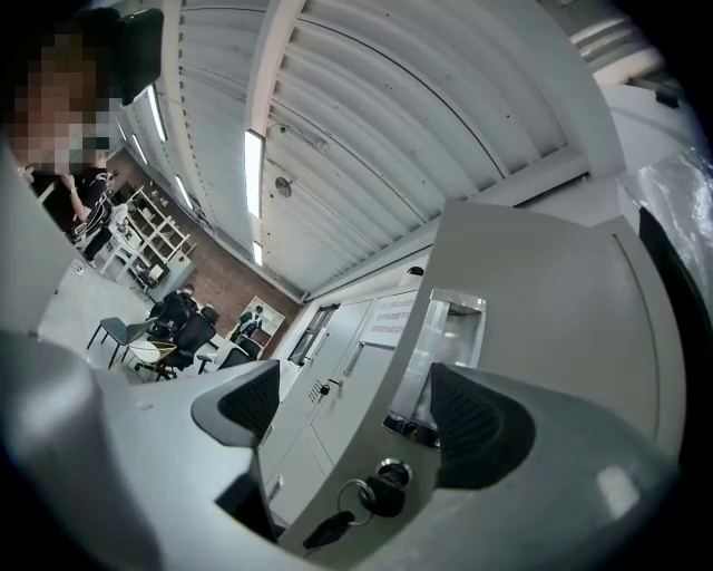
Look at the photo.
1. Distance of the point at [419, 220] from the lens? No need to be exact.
139 cm
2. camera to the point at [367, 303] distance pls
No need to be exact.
58 cm
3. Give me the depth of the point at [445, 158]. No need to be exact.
90 cm
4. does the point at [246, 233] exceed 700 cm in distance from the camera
no
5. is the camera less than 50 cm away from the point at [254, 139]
no
